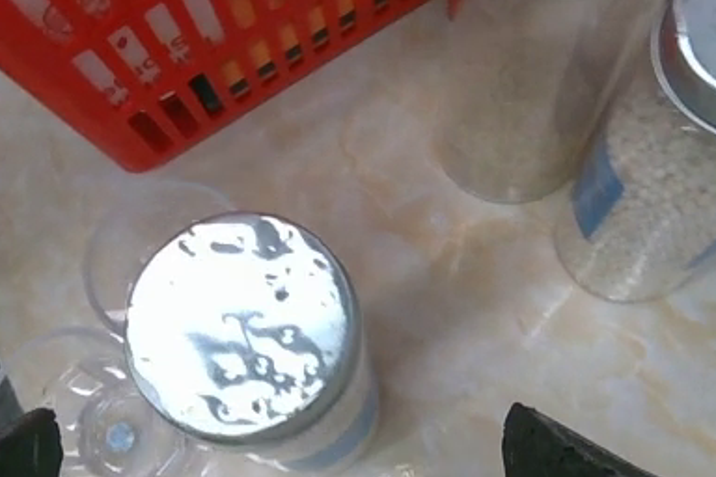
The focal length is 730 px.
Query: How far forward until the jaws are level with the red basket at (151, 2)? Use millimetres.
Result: 160 millimetres
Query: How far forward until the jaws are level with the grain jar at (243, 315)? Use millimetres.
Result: 34 millimetres
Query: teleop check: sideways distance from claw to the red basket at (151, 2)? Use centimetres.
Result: left by 4.7 centimetres
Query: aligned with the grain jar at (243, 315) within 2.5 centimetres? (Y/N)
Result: Y
